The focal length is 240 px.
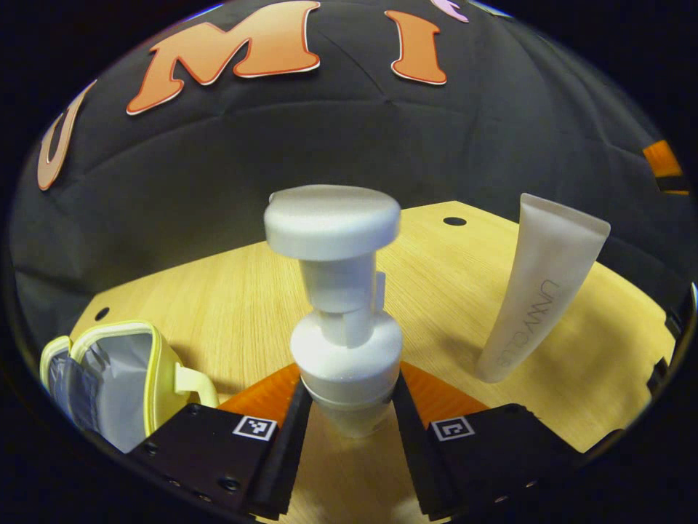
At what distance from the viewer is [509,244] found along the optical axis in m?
0.378

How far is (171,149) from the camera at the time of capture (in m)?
0.296

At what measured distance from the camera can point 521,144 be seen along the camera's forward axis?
0.600 meters

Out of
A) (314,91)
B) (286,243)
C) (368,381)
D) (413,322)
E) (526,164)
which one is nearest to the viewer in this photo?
(286,243)

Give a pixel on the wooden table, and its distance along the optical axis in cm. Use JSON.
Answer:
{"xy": [236, 291], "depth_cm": 34.8}

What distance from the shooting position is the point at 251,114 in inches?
12.40

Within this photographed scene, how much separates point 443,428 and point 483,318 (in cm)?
21.3

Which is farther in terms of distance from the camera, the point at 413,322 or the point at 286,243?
the point at 413,322

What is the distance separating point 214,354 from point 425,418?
259 mm

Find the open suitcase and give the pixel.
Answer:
(105, 378)

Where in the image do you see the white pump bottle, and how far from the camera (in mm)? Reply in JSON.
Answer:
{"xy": [342, 320], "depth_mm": 77}

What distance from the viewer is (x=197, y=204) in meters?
0.395

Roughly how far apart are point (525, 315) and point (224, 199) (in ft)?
1.665

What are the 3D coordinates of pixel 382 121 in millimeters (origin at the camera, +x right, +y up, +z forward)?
(74, 355, 428)

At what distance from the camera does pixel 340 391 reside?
8.4 cm

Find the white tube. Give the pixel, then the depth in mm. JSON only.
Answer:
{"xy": [542, 284], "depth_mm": 95}

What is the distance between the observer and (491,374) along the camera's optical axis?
151 mm

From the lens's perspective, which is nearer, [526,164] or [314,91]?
[314,91]

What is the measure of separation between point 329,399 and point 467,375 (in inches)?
5.92

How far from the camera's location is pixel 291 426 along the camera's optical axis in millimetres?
68

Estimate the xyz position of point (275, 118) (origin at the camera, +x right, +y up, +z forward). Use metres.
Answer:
(-0.137, 0.305, 0.344)
